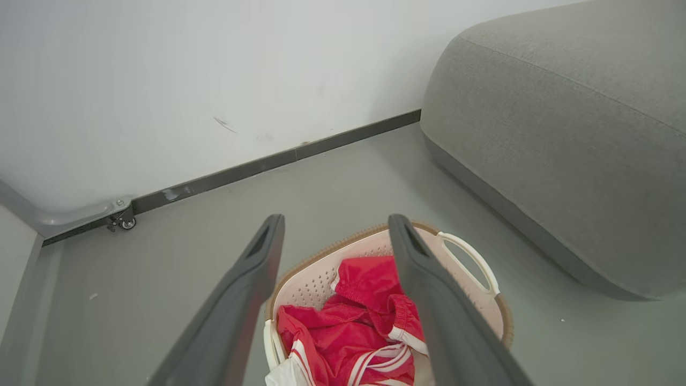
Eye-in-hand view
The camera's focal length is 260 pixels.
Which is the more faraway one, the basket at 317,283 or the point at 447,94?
point at 447,94

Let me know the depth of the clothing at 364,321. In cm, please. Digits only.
44.4

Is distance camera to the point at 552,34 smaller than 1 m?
yes

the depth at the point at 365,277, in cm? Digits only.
42.7

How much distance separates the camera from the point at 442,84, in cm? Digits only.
57.0

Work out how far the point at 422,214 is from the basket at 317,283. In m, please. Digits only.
0.348

